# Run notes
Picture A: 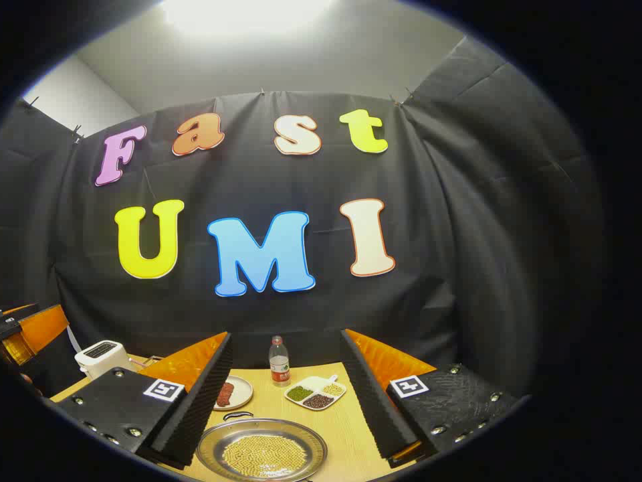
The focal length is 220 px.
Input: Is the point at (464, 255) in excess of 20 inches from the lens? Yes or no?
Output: Yes.
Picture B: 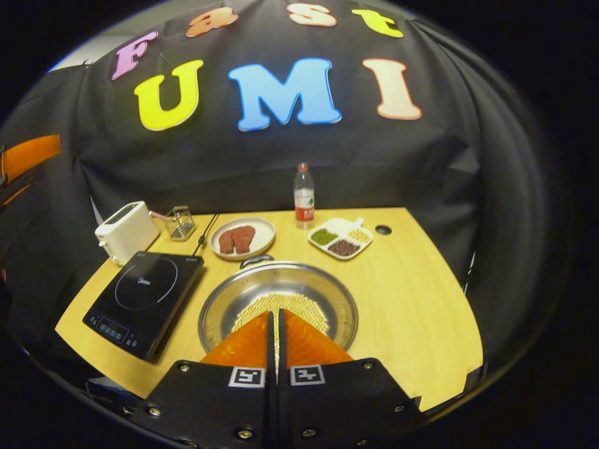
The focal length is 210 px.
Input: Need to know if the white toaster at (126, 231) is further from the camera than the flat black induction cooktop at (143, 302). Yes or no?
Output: Yes.
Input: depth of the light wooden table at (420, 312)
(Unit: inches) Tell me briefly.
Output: 12.7 inches.
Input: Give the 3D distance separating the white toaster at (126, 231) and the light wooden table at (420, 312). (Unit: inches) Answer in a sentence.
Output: The distance is about 33.7 inches.
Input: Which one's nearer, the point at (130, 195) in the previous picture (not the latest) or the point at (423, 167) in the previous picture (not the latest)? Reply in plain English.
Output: Should be the point at (130, 195) in the previous picture (not the latest).
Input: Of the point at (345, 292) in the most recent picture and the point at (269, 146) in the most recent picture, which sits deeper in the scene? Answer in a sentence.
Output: The point at (269, 146) in the most recent picture is further.
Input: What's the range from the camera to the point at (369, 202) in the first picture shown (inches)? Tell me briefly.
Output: About 32.8 inches.
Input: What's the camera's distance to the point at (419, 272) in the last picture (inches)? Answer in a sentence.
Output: I'd say 16.6 inches.
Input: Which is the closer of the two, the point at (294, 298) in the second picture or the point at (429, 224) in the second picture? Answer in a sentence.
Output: The point at (294, 298) in the second picture is the nearer one.
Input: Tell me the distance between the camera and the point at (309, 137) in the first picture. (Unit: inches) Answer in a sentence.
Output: I'd say 33.2 inches.
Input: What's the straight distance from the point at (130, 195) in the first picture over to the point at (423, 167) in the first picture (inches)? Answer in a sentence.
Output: The distance is about 49.8 inches.
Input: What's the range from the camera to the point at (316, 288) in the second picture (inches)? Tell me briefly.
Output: Approximately 15.8 inches.
